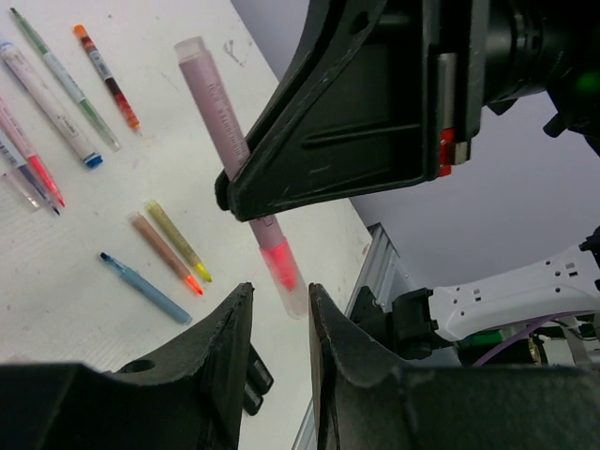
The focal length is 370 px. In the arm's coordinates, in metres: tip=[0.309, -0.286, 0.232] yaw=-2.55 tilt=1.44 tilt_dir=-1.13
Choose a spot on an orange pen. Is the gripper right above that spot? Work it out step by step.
Orange pen: pixel (80, 32)
Spot straight below the gripper: (70, 358)
Gap right in the image ≈ -0.087 m, after correcting for the viewing angle (in raw pixels, the point is right of the landing spot)
Gap up in the image ≈ 0.305 m
Image right, in the arm's axes = (cos(yaw), sin(yaw)) = (cos(-2.55), sin(-2.55)) = (-0.830, -0.558)
Image up, in the arm's axes = (-sin(yaw), cos(yaw)) = (0.558, -0.830)
Move = gap right · image right + gap up · image up = -0.087 · (-0.830, -0.558) + 0.305 · (0.558, -0.830) = (0.242, -0.205) m
Goal = tip + move = (0.309, -0.286) + (0.242, -0.205) = (0.551, -0.491) m
Length of the move = √(0.242² + (-0.205)²) = 0.317 m
Lined up (within 0.02 m)? 0.317 ≥ 0.02, so no
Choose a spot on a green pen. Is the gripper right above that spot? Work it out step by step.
Green pen: pixel (52, 63)
Spot straight below the gripper: (70, 358)
Gap right in the image ≈ -0.094 m
Gap up in the image ≈ 0.246 m
Image right, in the arm's axes = (cos(yaw), sin(yaw)) = (cos(-2.55), sin(-2.55)) = (-0.830, -0.558)
Image up, in the arm's axes = (-sin(yaw), cos(yaw)) = (0.558, -0.830)
Move = gap right · image right + gap up · image up = -0.094 · (-0.830, -0.558) + 0.246 · (0.558, -0.830) = (0.215, -0.152) m
Goal = tip + move = (0.309, -0.286) + (0.215, -0.152) = (0.524, -0.438) m
Length of the move = √(0.215² + (-0.152)²) = 0.263 m
Lined up (within 0.02 m)? 0.263 ≥ 0.02, so no
